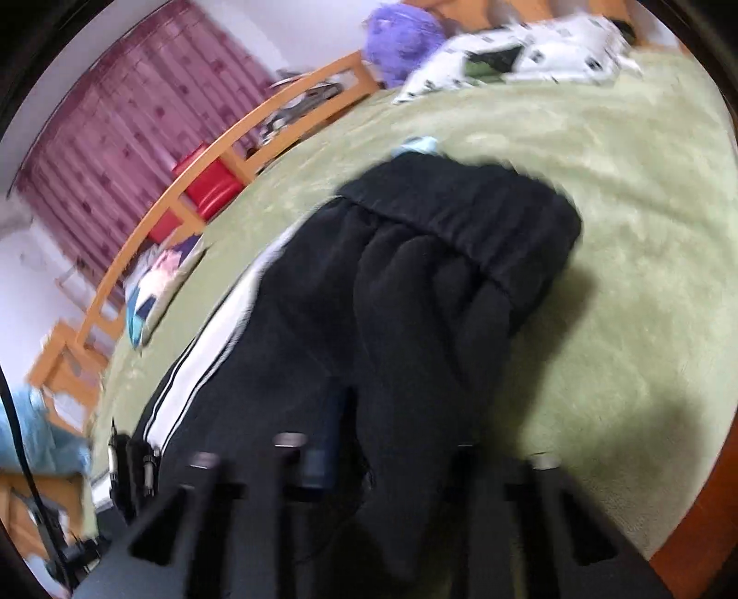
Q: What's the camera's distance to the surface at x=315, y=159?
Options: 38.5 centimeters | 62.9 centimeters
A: 62.9 centimeters
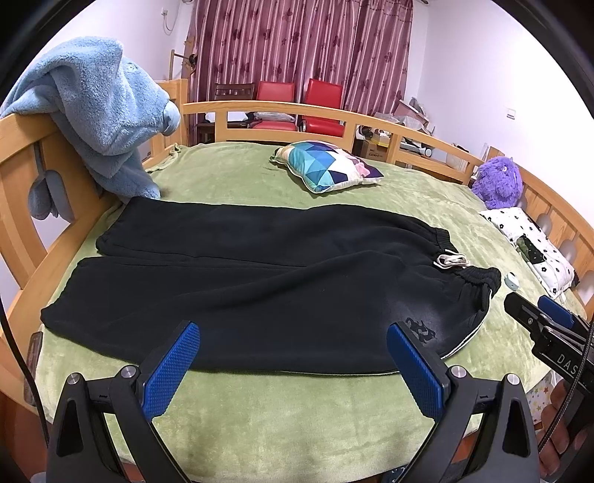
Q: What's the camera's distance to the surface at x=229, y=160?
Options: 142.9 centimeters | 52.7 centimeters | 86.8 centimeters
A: 86.8 centimeters
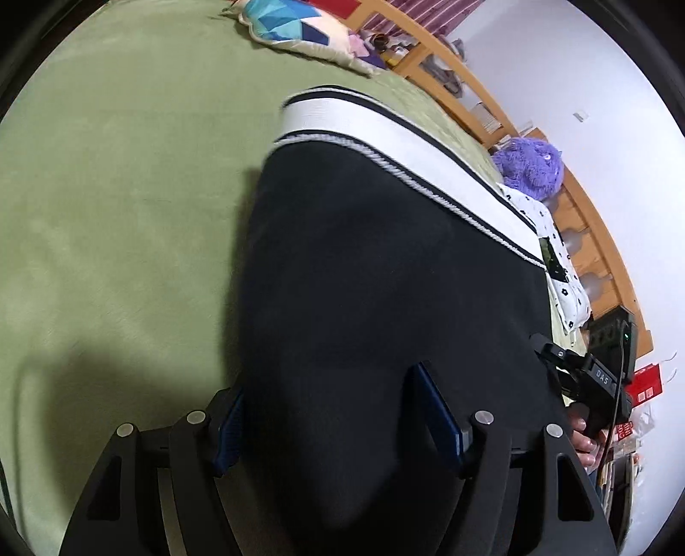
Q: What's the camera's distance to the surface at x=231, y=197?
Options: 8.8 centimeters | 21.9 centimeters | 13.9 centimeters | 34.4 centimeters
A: 13.9 centimeters
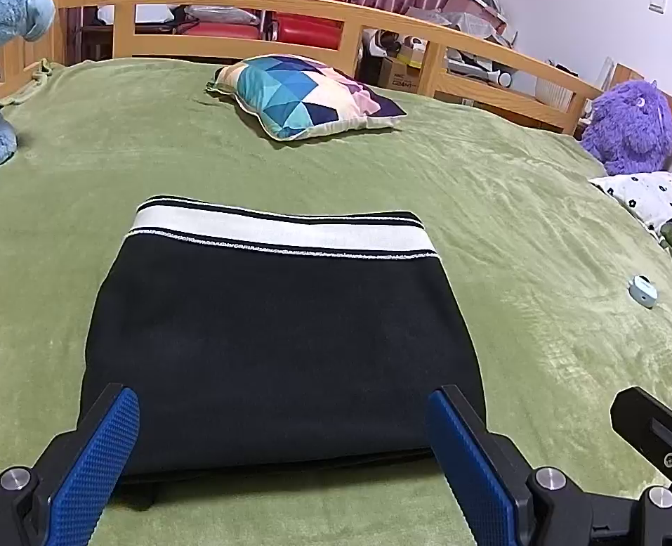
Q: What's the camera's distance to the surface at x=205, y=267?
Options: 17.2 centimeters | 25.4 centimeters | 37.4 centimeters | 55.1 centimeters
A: 37.4 centimeters
